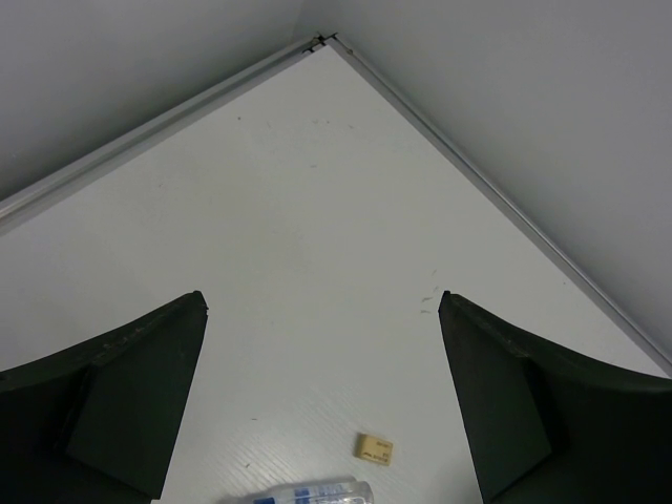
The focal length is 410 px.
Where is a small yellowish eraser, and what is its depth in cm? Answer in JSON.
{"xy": [372, 448], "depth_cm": 40.3}
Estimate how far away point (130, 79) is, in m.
0.499
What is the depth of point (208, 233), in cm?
43.7
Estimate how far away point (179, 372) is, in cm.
12.5
